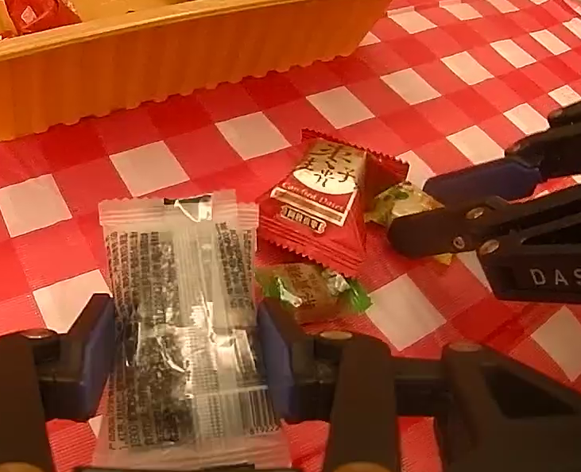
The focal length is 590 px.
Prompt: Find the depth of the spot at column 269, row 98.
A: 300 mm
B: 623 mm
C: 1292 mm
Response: A

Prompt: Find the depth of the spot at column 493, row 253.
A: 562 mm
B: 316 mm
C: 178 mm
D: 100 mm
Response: C

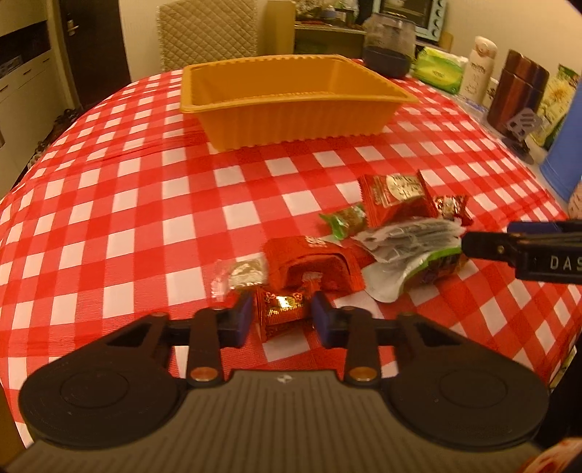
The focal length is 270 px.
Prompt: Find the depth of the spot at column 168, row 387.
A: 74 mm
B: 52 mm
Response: B

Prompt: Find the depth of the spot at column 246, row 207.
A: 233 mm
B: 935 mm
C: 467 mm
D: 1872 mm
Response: A

